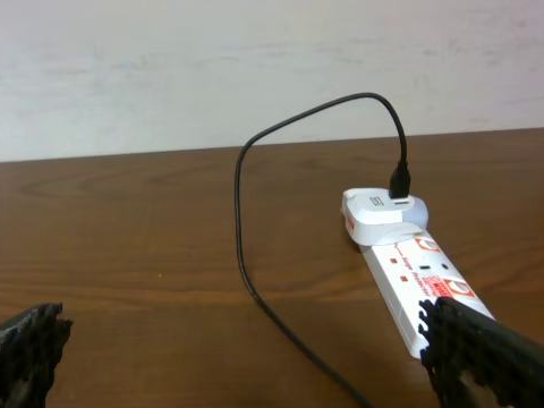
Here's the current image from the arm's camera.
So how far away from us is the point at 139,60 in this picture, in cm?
53.6 cm
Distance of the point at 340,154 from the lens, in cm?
56.3 cm
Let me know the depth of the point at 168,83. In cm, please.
55.7 cm
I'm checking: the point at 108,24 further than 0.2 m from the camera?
Yep
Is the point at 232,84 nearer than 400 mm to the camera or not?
Nope
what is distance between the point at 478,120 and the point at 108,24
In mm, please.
607 mm
